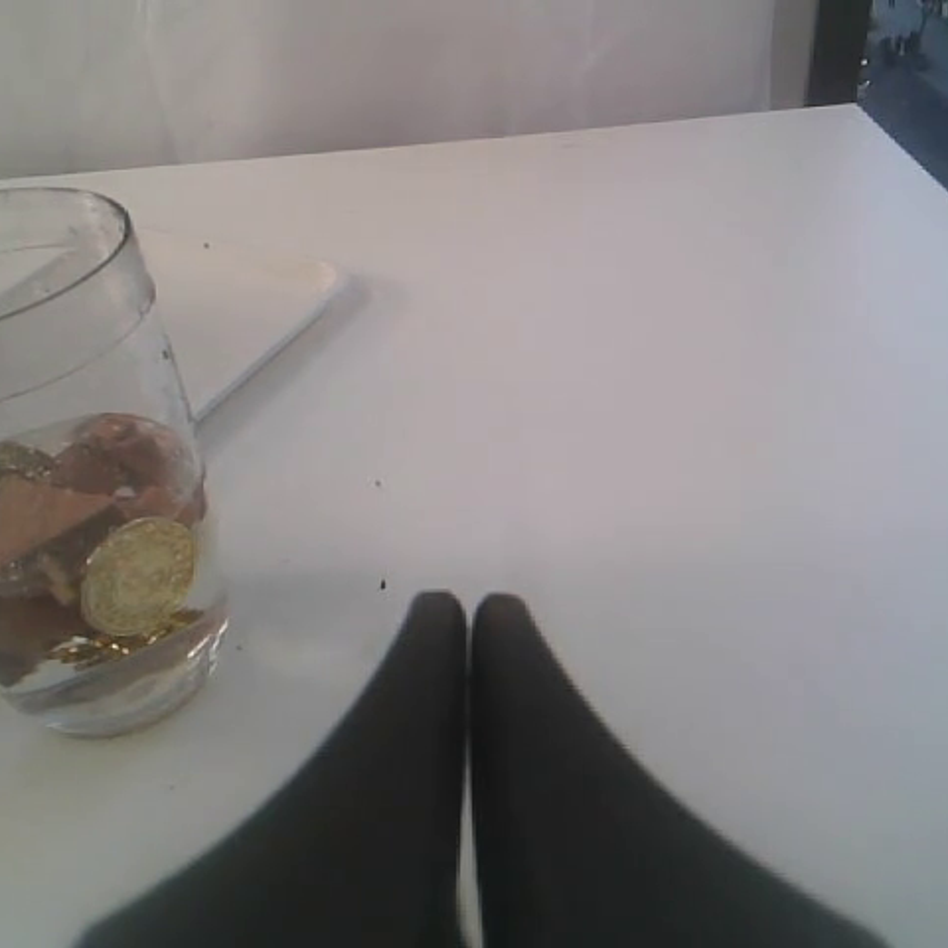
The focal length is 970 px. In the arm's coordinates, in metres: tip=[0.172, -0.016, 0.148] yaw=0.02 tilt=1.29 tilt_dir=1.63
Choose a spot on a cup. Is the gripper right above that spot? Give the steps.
Cup: pixel (6, 405)
Where the gripper would land: below the picture
Error right in the picture ≈ -0.105 m
Error up in the picture ≈ 0.105 m
Picture right, in the arm's axes = (cos(yaw), sin(yaw)) = (cos(0.02), sin(0.02)) = (1.000, 0.020)
Picture up, in the arm's axes = (-sin(yaw), cos(yaw)) = (-0.020, 1.000)
Move = error right × picture right + error up × picture up = -0.105 × (1.000, 0.020) + 0.105 × (-0.020, 1.000) = (-0.107, 0.103) m
Goal = tip + move = (0.172, -0.016) + (-0.107, 0.103) = (0.065, 0.087) m
Length of the move = √((-0.107)² + 0.103²) = 0.149 m
Lined up (within 0.02 m)? 0.149 ≥ 0.02, so no
